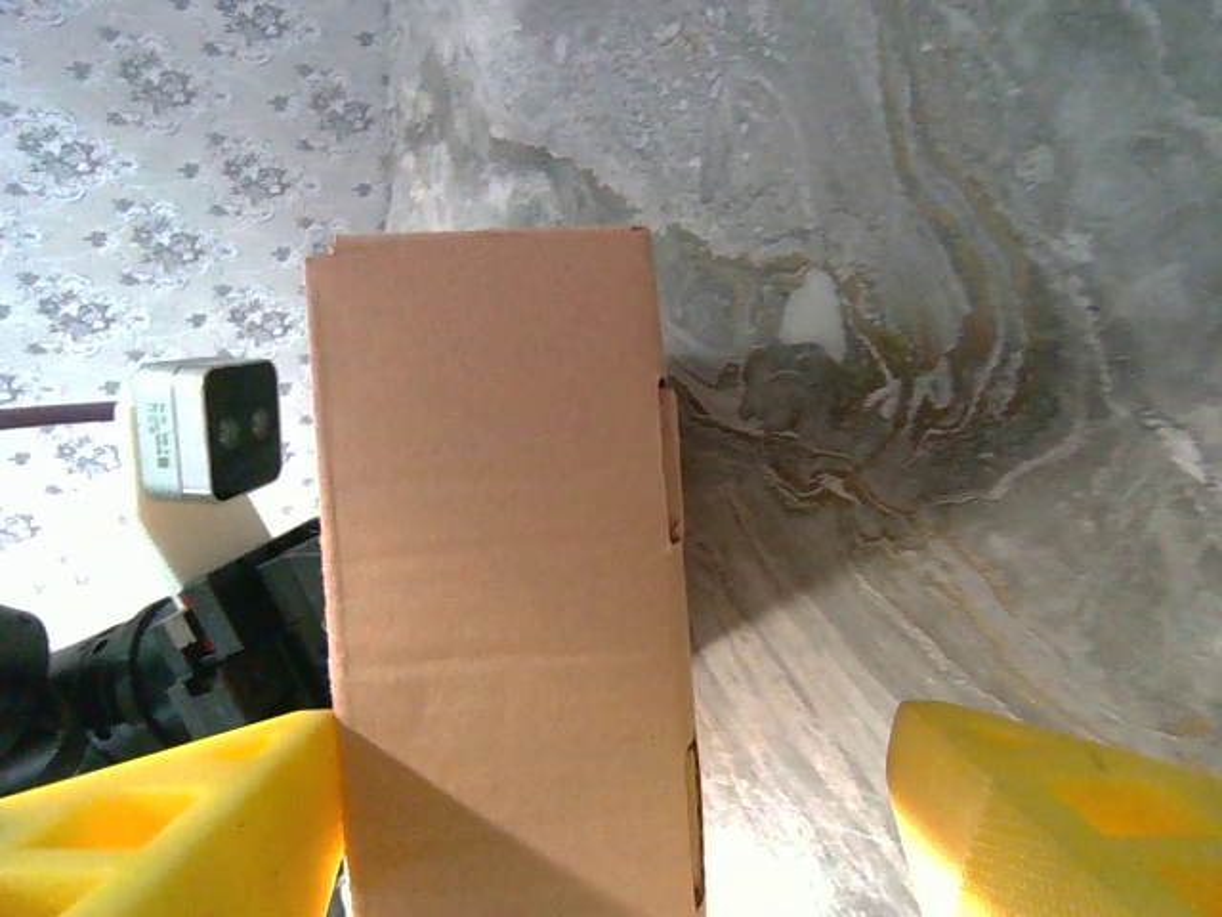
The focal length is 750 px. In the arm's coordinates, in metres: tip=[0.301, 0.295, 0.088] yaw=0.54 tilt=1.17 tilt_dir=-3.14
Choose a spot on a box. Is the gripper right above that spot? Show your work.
Box: pixel (499, 449)
Going straight down, the gripper lands at: (622, 741)
Error right in the image ≈ 0.002 m
Error up in the image ≈ 0.036 m
Image right, in the arm's axes = (cos(yaw), sin(yaw)) = (cos(0.54), sin(0.54)) = (0.858, 0.514)
Image up, in the arm's axes = (-sin(yaw), cos(yaw)) = (-0.514, 0.858)
Move = error right · image right + error up · image up = 0.002 · (0.858, 0.514) + 0.036 · (-0.514, 0.858) = (-0.017, 0.032) m
Target = tip + move = (0.301, 0.295) + (-0.017, 0.032) = (0.284, 0.327) m
Length of the move = √((-0.017)² + 0.032²) = 0.036 m
Lined up (within 0.02 m)? 0.036 ≥ 0.02, so no
